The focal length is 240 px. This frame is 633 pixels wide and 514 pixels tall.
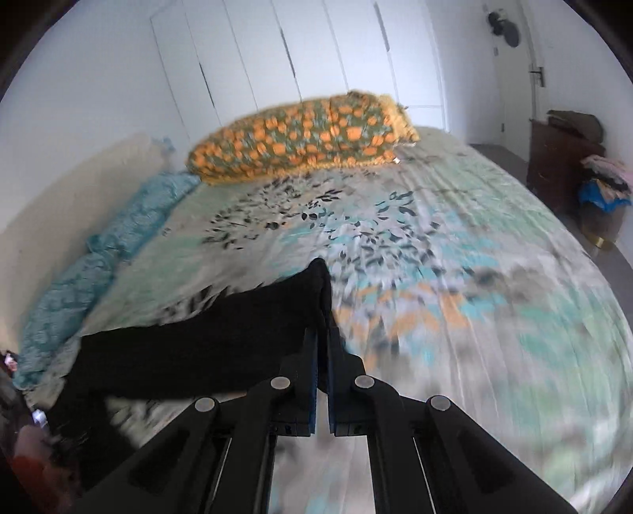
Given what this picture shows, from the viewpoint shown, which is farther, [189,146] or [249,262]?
[189,146]

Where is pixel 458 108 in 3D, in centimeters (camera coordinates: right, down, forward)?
(137.8, -162.5, 172.5)

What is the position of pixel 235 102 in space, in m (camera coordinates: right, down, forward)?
(-0.751, -1.514, 1.693)

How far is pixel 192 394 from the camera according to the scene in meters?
0.323

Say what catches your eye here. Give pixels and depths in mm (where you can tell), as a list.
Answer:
- bedsheet (455, 276): 365 mm
- black pant leg (237, 328): 406 mm
- orange-and-green patterned pillow (304, 134): 784 mm
- dark dresser (565, 158)

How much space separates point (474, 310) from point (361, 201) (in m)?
0.419

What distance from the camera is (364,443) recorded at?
225 millimetres

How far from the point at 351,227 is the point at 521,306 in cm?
39.2

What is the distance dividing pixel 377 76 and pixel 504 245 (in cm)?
187.1

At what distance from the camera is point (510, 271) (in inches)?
13.04

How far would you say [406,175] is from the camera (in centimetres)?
68.2

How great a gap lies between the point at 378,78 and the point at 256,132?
1405 millimetres

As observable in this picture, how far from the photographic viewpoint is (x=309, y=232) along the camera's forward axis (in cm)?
57.3

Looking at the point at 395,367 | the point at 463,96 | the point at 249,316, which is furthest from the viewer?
the point at 463,96

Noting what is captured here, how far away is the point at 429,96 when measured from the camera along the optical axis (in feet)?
4.953

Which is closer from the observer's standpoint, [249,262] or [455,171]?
[249,262]

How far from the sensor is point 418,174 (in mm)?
677

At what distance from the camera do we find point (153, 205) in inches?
39.06
